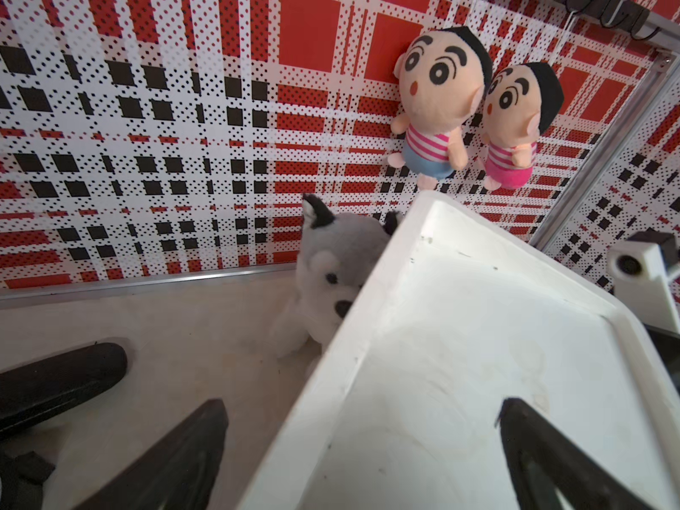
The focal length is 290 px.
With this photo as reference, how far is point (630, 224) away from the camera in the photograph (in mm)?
556

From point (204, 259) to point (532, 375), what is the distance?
1.629 ft

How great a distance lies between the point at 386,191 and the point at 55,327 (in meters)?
0.505

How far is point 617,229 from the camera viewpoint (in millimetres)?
578

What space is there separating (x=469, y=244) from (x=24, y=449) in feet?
1.453

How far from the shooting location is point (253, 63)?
0.342 m

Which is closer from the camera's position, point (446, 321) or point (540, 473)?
point (540, 473)

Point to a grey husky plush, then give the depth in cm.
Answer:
(339, 265), 27.9 cm

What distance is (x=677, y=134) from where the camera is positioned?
481 mm

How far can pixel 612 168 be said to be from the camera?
578 millimetres

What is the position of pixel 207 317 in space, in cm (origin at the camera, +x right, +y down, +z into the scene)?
(-18.9, 8.5, 42.9)

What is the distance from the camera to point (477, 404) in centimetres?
12.8

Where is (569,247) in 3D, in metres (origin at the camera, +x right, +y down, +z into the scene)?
(0.576, -0.019, 0.673)

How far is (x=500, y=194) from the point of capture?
23.93 inches

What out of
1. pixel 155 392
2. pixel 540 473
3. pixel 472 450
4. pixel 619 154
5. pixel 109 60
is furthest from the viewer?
pixel 619 154

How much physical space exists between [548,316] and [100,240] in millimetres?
544

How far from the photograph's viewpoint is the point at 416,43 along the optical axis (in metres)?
0.330

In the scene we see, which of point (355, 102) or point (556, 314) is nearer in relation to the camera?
point (556, 314)
